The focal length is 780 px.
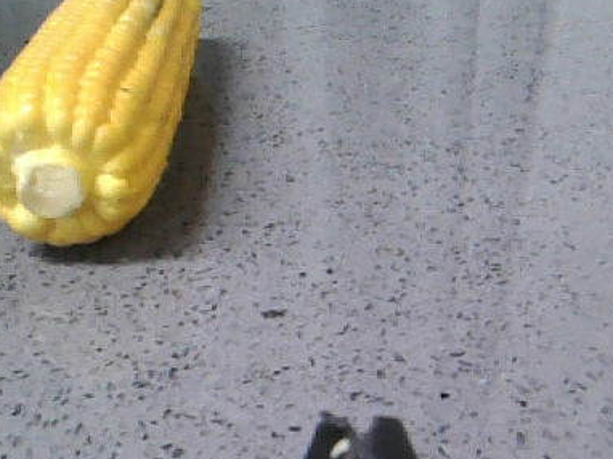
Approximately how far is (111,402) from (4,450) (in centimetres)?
2.3

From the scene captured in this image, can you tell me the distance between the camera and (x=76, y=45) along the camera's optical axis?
22.4cm

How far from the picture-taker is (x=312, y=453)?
4.00 inches

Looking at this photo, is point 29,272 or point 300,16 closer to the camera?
point 29,272

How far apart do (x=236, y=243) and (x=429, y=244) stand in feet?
0.182

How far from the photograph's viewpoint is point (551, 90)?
0.306 metres

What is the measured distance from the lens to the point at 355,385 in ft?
0.592

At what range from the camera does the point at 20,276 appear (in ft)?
0.716

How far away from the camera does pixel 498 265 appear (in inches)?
8.50

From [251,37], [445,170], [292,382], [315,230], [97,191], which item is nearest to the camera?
[292,382]

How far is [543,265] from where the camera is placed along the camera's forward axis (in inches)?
8.48

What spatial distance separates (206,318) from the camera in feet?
0.661

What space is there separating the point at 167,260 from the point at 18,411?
60mm

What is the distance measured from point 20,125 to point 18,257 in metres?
0.043

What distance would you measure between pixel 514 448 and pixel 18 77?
153 mm

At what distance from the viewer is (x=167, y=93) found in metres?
0.234

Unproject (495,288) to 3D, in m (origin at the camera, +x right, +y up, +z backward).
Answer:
(0.051, -0.016, -0.208)

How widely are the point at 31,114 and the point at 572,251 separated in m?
0.148

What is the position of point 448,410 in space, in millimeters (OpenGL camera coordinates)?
(32, -41, -173)

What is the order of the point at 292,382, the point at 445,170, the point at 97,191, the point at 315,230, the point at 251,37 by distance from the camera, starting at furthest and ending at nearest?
the point at 251,37
the point at 445,170
the point at 315,230
the point at 97,191
the point at 292,382

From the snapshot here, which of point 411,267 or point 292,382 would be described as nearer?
point 292,382

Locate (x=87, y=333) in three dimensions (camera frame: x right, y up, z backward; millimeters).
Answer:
(-54, -26, -198)
